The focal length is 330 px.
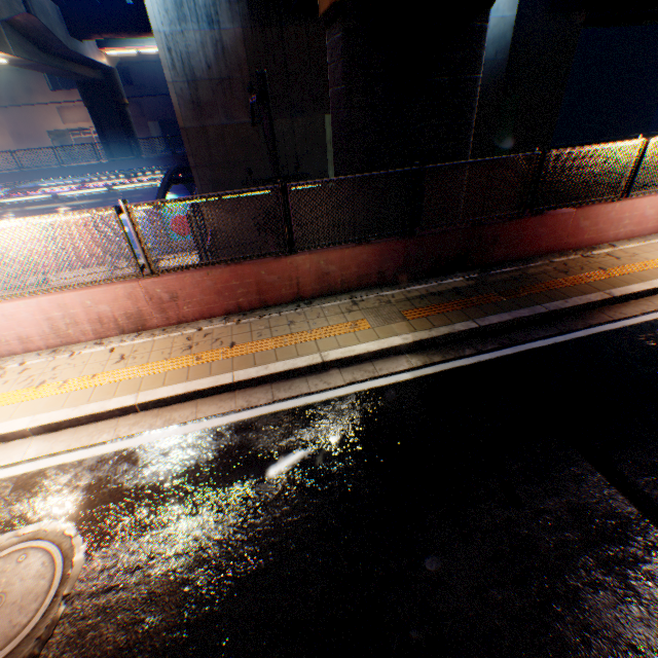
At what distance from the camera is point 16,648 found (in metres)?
2.71

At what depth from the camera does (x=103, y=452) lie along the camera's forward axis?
14.0 ft

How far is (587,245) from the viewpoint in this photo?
7.88 m

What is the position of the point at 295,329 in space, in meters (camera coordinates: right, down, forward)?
(-0.60, 0.01, 5.95)

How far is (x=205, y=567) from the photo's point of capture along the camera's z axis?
10.2ft

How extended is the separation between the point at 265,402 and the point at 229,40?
14776mm

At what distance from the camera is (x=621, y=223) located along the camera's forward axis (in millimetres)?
7789

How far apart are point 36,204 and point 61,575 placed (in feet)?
97.0

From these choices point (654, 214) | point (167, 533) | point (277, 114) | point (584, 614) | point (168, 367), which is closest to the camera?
point (584, 614)

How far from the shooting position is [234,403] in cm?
480

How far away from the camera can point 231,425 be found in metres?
4.49

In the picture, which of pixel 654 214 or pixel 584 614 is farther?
pixel 654 214

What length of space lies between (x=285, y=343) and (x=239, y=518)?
2.77 m

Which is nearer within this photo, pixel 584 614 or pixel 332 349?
pixel 584 614

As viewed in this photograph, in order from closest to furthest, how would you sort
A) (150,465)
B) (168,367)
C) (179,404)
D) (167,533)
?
(167,533)
(150,465)
(179,404)
(168,367)

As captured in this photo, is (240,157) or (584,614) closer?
(584,614)

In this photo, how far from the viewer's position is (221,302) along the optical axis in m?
6.30

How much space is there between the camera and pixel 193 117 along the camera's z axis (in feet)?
44.7

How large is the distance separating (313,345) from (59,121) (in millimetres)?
49311

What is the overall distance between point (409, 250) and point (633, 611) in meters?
5.69

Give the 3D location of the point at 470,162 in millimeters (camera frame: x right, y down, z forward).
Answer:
(2600, -3054, 6051)

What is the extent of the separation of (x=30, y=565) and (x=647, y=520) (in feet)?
19.6

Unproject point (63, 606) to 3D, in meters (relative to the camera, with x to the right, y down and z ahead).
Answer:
(-2.36, 2.46, 2.92)
